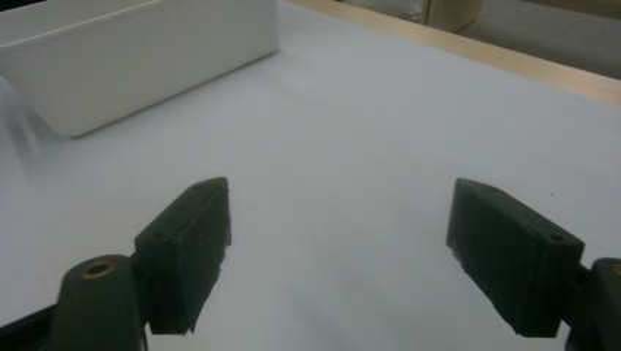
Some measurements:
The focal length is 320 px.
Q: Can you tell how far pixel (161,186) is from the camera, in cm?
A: About 25.6 centimeters
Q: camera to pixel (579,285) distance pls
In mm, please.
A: About 65 millimeters
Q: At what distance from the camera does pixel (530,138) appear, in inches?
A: About 10.3 inches
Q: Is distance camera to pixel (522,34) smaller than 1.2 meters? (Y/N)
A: N
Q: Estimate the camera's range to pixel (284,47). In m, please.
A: About 0.412 meters
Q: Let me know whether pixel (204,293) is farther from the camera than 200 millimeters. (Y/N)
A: N
